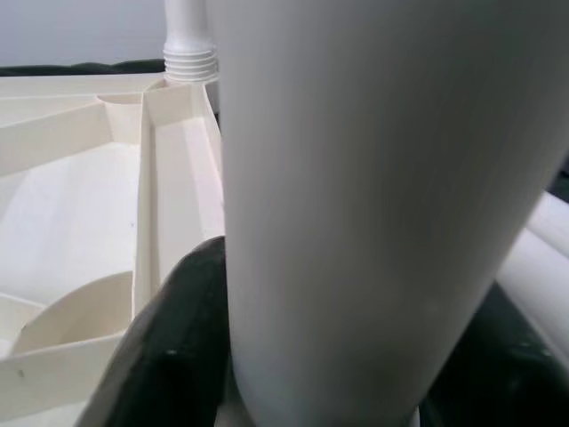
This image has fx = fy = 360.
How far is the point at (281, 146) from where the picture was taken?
Looks like 48mm.
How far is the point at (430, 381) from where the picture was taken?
Looks like 61mm.
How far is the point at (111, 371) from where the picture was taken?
Looks like 56mm.
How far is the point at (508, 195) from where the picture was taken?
Looks like 50mm.
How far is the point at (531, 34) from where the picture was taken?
Looks like 39mm.
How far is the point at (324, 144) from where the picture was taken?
Looks like 46mm.
